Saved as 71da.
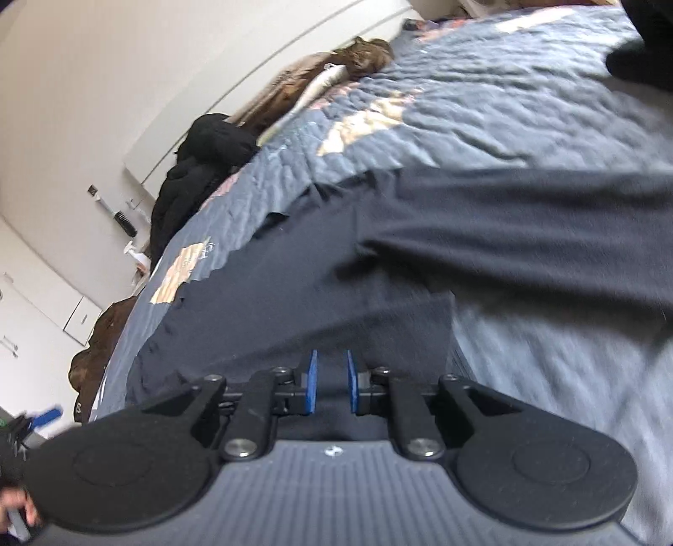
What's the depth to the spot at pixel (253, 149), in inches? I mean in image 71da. 41.8 inches
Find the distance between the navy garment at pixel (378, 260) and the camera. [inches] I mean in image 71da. 9.3 inches
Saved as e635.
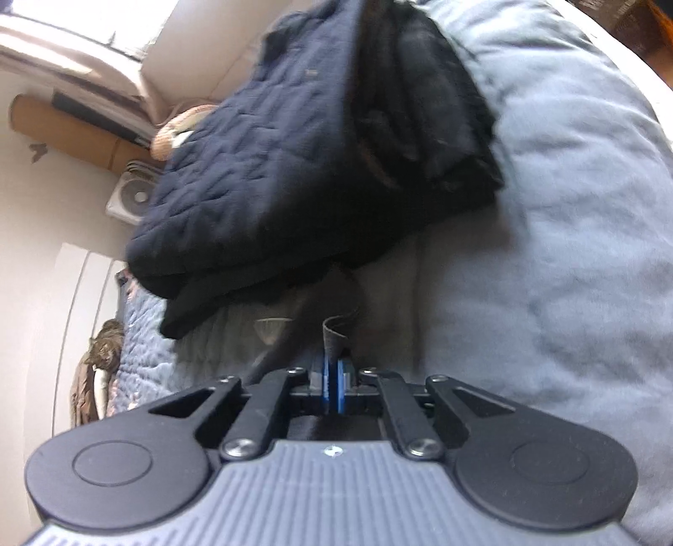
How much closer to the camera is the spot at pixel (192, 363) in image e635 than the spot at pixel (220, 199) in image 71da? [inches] 24.5 inches
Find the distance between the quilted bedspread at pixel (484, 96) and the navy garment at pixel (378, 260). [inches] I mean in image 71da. 11.4 inches
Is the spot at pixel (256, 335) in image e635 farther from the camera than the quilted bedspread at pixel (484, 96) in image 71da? No
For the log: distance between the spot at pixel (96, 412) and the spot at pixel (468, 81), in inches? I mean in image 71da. 38.9 inches
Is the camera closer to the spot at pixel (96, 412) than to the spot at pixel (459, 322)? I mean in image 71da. No
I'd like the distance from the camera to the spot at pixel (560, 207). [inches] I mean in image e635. 3.3 inches
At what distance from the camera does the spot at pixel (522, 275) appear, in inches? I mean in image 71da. 5.8 inches
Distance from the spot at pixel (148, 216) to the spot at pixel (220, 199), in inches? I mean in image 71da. 41.0 inches
